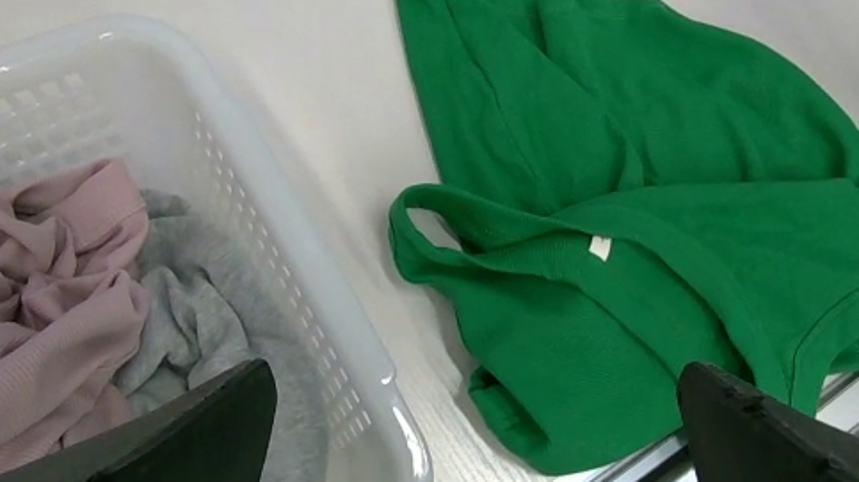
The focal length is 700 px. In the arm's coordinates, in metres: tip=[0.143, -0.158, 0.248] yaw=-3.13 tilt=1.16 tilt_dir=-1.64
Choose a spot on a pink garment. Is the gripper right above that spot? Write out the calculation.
Pink garment: at (32, 306)
Going straight down, the gripper lands at: (423, 433)
Offset right in the image ≈ -0.154 m
Offset up in the image ≈ 0.044 m
Image right, in the arm's axes = (cos(yaw), sin(yaw)) = (cos(-3.13), sin(-3.13)) = (-1.000, -0.012)
Image up, in the arm's axes = (-sin(yaw), cos(yaw)) = (0.012, -1.000)
Move = offset right × image right + offset up × image up = -0.154 × (-1.000, -0.012) + 0.044 × (0.012, -1.000) = (0.155, -0.042) m
Target = tip + move = (0.143, -0.158) + (0.155, -0.042) = (0.298, -0.200) m
Distance to move = √(0.155² + (-0.042)²) = 0.161 m
Lined up (within 0.02 m)? 0.161 ≥ 0.02, so no
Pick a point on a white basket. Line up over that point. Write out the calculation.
White basket: at (107, 88)
Going straight down, the gripper lands at: (423, 433)
Offset right in the image ≈ -0.148 m
Offset up in the image ≈ 0.152 m
Image right, in the arm's axes = (cos(yaw), sin(yaw)) = (cos(-3.13), sin(-3.13)) = (-1.000, -0.012)
Image up, in the arm's axes = (-sin(yaw), cos(yaw)) = (0.012, -1.000)
Move = offset right × image right + offset up × image up = -0.148 × (-1.000, -0.012) + 0.152 × (0.012, -1.000) = (0.150, -0.150) m
Target = tip + move = (0.143, -0.158) + (0.150, -0.150) = (0.293, -0.308) m
Distance to move = √(0.150² + (-0.150)²) = 0.212 m
Lined up to begin with (within 0.02 m)? 0.212 ≥ 0.02, so no
